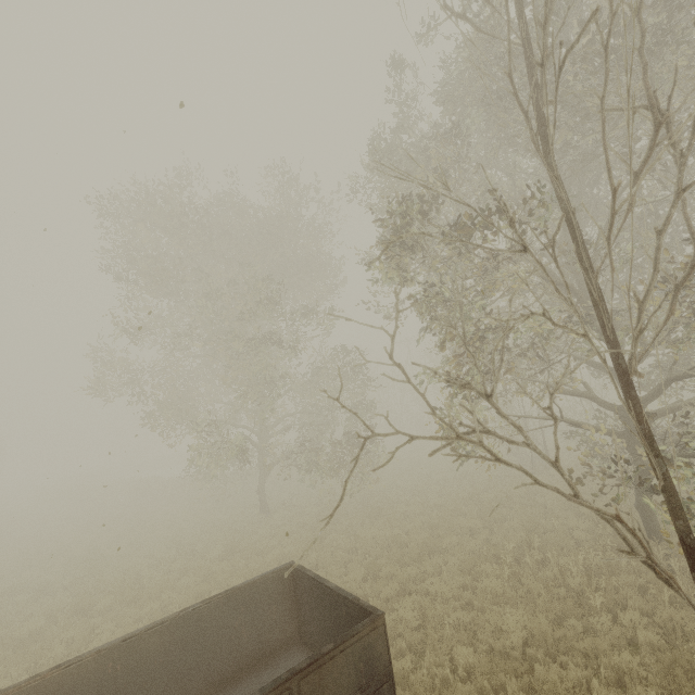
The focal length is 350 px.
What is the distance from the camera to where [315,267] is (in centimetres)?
1927

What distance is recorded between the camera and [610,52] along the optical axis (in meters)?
7.22

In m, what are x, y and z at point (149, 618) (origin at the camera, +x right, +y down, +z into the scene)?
(-5.91, 8.08, 10.36)

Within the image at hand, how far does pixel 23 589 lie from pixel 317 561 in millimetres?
11861

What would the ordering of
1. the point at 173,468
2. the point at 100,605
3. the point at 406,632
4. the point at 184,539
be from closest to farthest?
1. the point at 406,632
2. the point at 100,605
3. the point at 184,539
4. the point at 173,468

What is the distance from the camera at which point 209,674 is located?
5812 millimetres

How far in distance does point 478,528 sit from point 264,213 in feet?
55.1

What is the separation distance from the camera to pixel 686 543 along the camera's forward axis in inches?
152

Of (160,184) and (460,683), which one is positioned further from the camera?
(160,184)

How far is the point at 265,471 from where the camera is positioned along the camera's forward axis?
61.5ft

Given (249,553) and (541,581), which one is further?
(249,553)

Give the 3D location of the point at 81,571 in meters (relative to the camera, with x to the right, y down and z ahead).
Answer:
(-11.09, 9.37, 14.52)

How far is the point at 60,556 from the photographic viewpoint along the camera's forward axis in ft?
55.1

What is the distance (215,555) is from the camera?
13.9 meters

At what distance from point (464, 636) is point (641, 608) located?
3940mm

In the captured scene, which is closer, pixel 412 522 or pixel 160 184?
pixel 412 522

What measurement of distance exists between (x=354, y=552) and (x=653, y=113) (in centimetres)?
1396

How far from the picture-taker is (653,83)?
7484mm

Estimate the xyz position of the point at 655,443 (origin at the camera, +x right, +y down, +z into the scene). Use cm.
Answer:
(359, 112, 405)

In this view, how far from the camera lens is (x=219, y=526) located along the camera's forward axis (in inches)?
685

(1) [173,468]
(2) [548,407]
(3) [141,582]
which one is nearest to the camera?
(2) [548,407]

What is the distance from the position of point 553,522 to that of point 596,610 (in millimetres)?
4970
